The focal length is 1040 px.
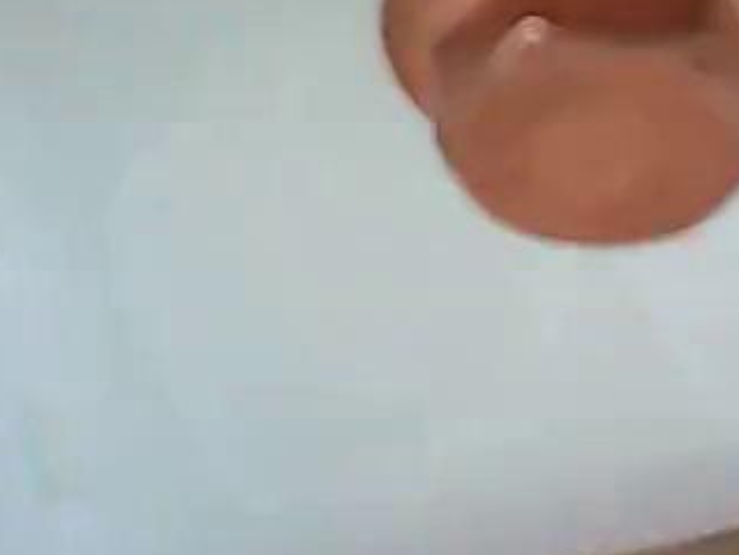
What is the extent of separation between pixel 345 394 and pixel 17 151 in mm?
105

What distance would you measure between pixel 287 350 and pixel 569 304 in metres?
0.078

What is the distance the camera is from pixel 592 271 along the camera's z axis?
0.956ft

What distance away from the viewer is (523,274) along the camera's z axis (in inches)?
11.33

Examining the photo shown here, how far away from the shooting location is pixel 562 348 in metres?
0.288

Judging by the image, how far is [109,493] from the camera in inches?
10.27

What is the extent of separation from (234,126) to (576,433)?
4.83 inches

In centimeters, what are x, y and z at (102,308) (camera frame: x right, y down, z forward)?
(-6.8, 0.8, 26.4)

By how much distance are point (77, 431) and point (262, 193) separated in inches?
3.00

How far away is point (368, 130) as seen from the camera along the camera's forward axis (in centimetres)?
28.0

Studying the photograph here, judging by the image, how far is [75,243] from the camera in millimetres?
263

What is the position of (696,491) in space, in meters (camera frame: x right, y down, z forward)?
(0.087, 0.057, 0.291)

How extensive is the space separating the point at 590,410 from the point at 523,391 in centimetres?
1.9

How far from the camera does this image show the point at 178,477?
0.265 m

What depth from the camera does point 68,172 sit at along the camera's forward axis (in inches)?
10.34

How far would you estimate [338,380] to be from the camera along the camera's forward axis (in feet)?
0.903

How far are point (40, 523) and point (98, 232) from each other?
0.238 ft

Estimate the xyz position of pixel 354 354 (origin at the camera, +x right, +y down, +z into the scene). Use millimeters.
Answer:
(-4, 20, 277)
